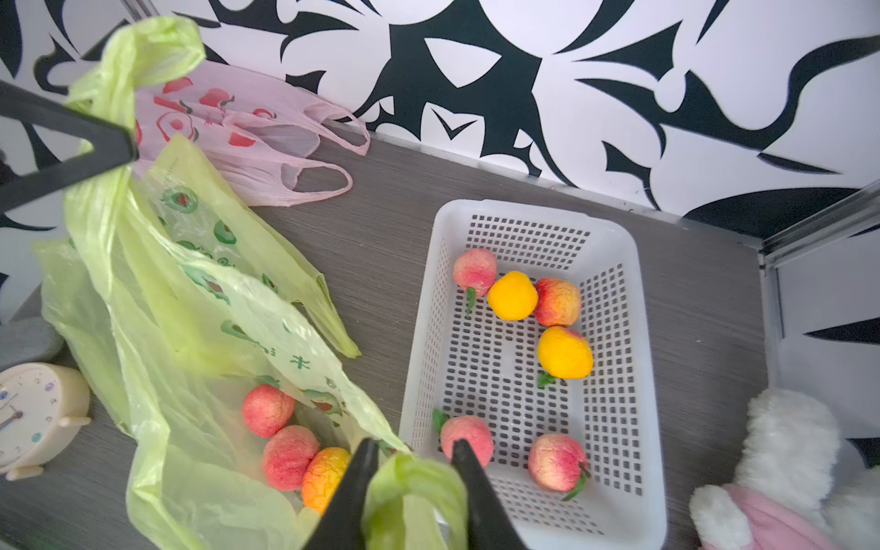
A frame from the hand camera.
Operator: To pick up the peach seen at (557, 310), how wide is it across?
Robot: 56 mm.
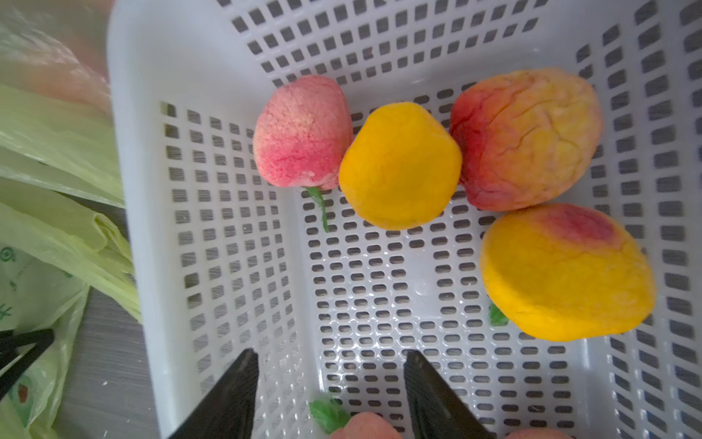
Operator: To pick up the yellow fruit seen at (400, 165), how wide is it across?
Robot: 55 mm.
